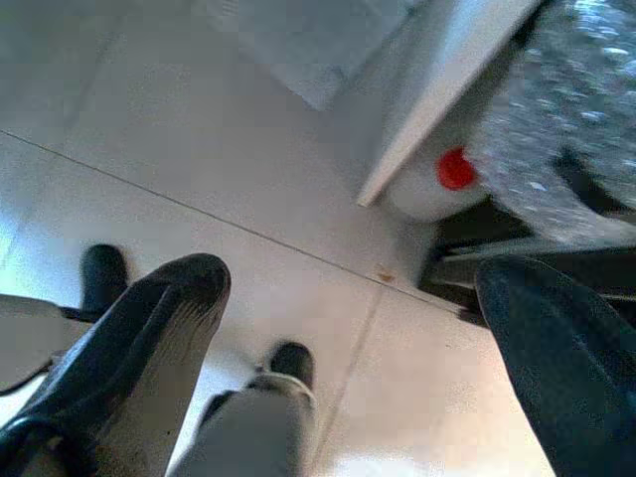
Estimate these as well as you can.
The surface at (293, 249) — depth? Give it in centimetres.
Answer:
About 66.2 cm.
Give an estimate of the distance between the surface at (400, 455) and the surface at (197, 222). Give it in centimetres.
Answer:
About 50.4 cm.
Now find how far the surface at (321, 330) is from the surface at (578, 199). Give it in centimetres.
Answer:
About 52.1 cm.
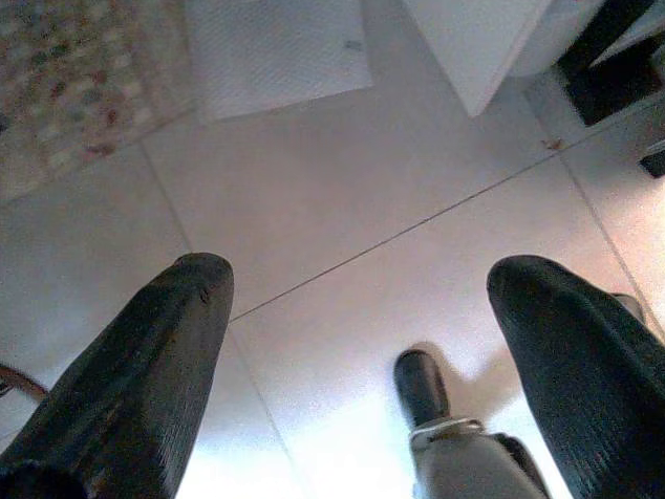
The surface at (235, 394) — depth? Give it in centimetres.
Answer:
About 65.3 cm.
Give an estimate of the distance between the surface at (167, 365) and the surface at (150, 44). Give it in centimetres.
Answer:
About 77.1 cm.
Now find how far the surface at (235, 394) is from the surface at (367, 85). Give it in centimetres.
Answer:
About 51.4 cm.
